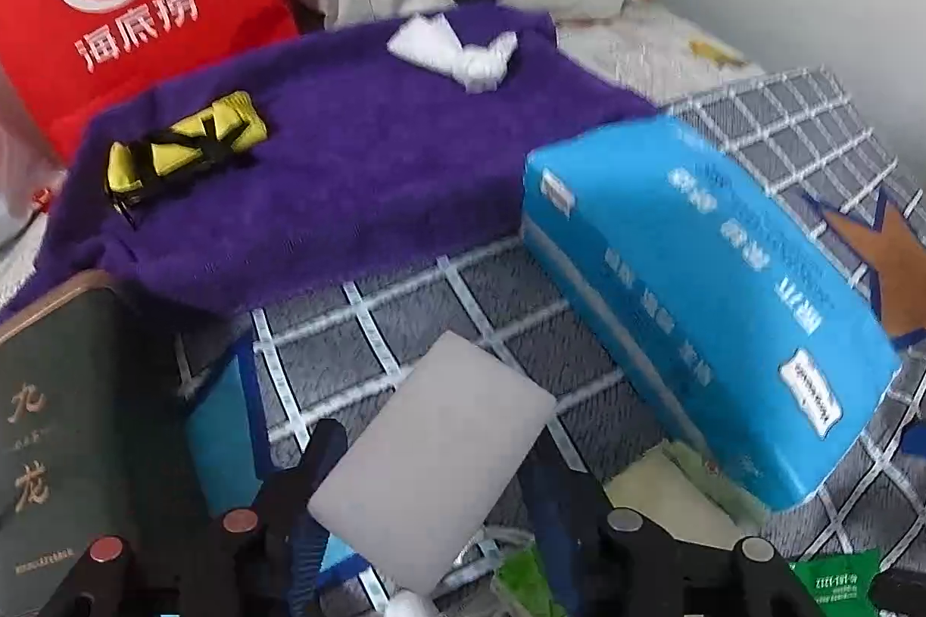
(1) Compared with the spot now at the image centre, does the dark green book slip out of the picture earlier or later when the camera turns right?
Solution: earlier
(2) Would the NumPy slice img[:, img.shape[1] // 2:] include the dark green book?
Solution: no
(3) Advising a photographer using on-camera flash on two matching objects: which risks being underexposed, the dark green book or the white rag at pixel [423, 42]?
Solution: the white rag
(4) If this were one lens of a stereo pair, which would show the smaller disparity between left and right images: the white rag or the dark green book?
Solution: the white rag
